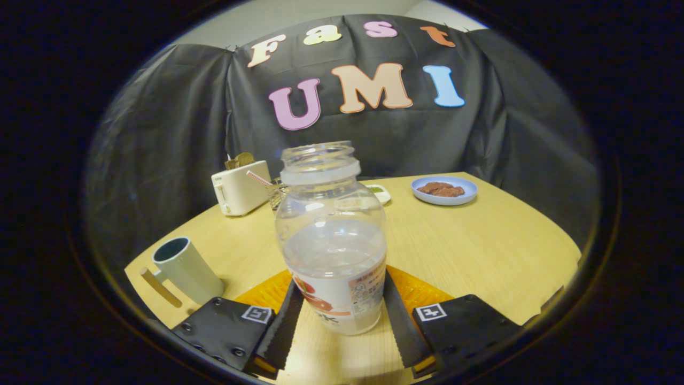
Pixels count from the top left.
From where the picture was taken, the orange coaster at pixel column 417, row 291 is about 92 mm away.
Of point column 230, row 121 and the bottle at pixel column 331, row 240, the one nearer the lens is the bottle at pixel column 331, row 240.
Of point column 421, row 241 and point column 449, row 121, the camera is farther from point column 449, row 121.
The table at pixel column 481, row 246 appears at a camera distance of 205 mm.
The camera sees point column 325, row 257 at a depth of 81 mm.
